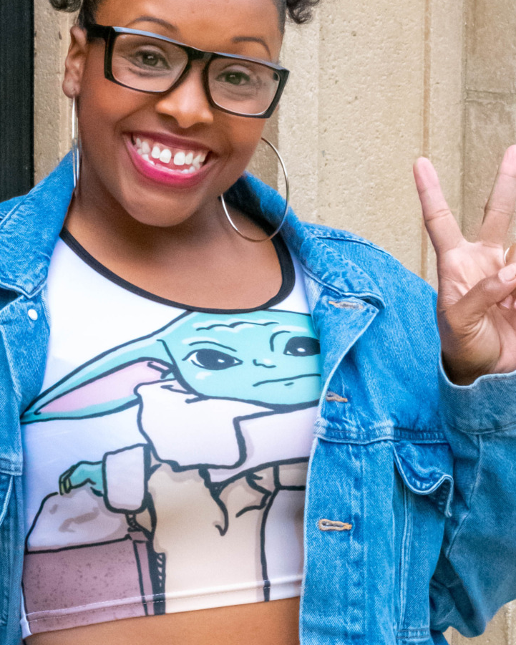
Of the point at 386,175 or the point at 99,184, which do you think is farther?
the point at 386,175

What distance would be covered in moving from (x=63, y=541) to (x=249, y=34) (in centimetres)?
60

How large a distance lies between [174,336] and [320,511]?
25 cm

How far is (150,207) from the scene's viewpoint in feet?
13.9

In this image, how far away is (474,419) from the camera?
4.21 metres

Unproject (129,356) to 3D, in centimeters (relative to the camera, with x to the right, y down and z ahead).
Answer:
(-14, 4, 415)

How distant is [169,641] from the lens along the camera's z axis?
414 cm

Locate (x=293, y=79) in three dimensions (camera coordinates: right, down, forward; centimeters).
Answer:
(6, -40, 623)

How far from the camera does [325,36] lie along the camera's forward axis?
249 inches

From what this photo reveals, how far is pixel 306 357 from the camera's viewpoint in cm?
433

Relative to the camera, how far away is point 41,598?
13.9 feet

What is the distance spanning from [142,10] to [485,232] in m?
0.46

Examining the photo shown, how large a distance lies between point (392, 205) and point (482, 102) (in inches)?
10.1

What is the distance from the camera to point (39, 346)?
4123 mm

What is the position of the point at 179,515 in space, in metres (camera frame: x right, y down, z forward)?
(-0.09, 0.21, 4.11)

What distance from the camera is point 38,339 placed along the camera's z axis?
4.12 meters

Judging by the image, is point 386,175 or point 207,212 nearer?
point 207,212

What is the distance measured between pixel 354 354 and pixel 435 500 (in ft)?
0.64

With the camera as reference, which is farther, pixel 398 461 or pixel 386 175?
pixel 386 175

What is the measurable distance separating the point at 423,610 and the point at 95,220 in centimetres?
60

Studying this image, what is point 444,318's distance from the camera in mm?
4128
